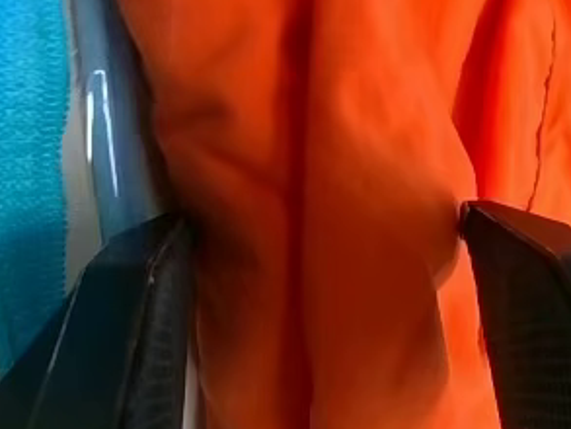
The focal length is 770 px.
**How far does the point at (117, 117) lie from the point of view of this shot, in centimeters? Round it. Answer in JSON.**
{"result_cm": 9}

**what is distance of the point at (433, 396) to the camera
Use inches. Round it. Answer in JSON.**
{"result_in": 4}

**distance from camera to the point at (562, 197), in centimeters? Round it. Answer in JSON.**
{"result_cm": 17}

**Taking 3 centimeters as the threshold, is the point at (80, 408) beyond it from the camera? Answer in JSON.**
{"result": true}

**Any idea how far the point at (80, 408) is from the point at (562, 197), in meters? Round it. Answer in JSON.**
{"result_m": 0.13}

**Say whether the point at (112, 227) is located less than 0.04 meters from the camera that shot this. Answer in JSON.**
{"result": false}

